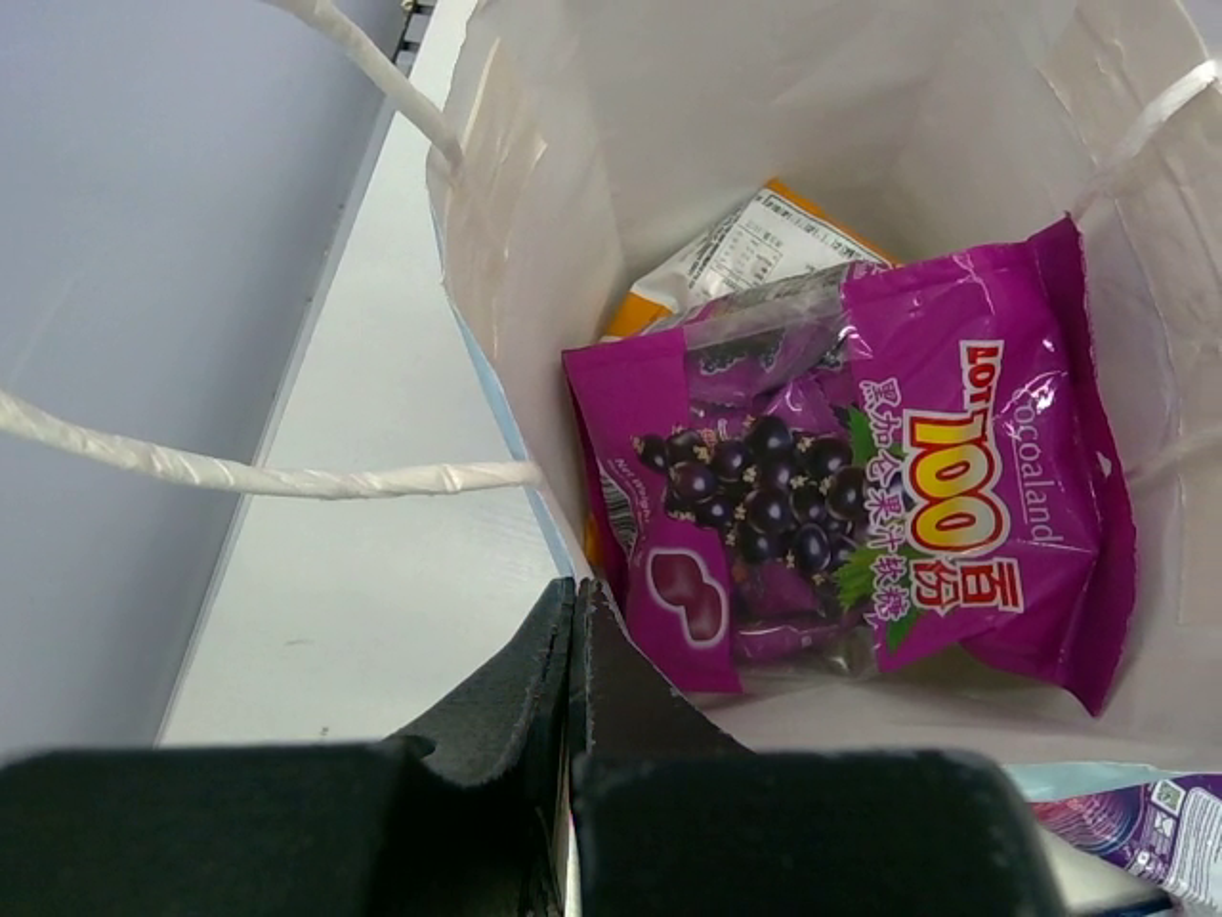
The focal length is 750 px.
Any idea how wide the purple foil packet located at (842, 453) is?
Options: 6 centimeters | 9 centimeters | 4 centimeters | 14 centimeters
14 centimeters
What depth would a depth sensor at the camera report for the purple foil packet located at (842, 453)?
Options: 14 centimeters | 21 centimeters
21 centimeters
